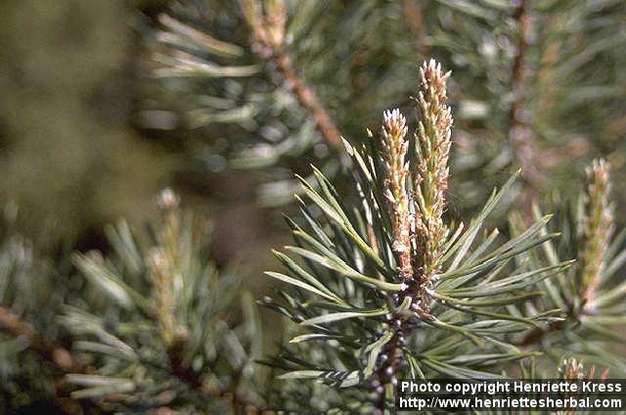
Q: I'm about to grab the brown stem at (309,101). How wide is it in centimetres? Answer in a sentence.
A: The estimated width of the brown stem at (309,101) is 0.7 cm.
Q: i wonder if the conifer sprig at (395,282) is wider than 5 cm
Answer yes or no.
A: Yes
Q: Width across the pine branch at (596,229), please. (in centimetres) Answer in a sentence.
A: To fit around the pine branch at (596,229), the fingers should spread 1.0 cm.
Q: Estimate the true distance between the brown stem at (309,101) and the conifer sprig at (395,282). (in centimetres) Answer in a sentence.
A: The distance separating the brown stem at (309,101) and the conifer sprig at (395,282) is roughly 13.9 cm.
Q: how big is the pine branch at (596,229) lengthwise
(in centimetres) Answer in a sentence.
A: At its longest, the pine branch at (596,229) measures roughly 5.1 cm.
